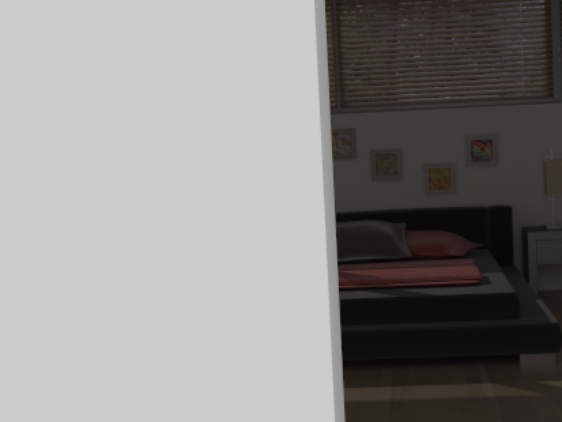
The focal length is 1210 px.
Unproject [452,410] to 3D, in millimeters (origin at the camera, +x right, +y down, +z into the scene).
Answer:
(655, 761, 4563)

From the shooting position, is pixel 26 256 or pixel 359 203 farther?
pixel 359 203

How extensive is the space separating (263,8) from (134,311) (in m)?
0.42

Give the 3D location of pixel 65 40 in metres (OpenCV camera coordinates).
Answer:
(-0.27, -0.22, 1.55)

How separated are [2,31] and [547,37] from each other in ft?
22.1

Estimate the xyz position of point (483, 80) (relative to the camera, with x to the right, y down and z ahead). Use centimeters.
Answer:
(134, -86, 797)

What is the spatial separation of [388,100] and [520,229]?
1.25 metres

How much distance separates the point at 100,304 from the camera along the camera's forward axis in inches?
61.8

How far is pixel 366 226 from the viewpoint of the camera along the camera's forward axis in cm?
714

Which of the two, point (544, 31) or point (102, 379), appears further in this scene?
point (544, 31)

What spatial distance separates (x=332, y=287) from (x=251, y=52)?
0.33m

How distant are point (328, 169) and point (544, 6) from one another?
6.64 metres

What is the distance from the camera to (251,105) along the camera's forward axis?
1.53 m

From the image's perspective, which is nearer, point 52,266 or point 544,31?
point 52,266

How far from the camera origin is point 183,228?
1.55 m

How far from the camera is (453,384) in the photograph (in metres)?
5.02

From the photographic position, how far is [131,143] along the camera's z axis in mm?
1551

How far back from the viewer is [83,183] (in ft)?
5.12

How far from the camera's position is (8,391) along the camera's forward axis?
1.59m

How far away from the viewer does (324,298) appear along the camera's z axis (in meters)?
1.54

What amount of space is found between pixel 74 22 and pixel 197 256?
335 millimetres
